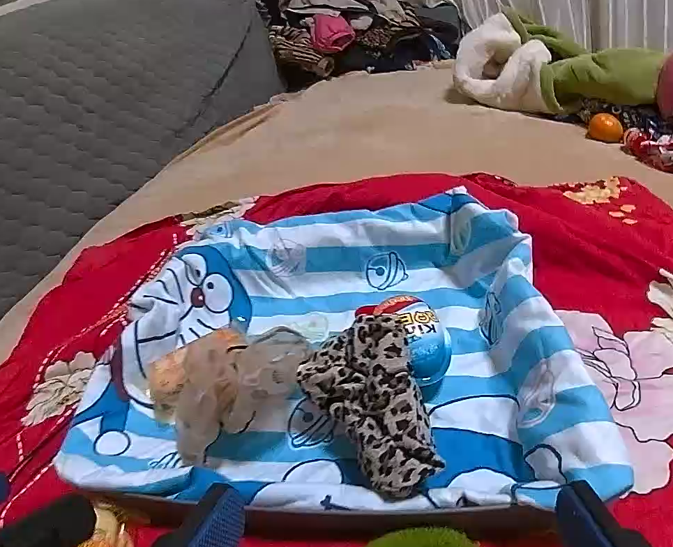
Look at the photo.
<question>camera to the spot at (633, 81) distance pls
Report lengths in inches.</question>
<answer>22.9 inches.</answer>
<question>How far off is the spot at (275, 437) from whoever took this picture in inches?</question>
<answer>I'd say 10.1 inches.</answer>
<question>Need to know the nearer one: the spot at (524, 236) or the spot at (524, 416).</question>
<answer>That would be the spot at (524, 416).</answer>
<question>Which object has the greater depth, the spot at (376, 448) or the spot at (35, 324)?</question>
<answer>Probably the spot at (35, 324).</answer>
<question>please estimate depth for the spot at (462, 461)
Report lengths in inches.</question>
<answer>Looks like 8.1 inches.</answer>
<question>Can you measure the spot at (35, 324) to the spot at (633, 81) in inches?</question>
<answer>Roughly 38.9 inches in a straight line.</answer>
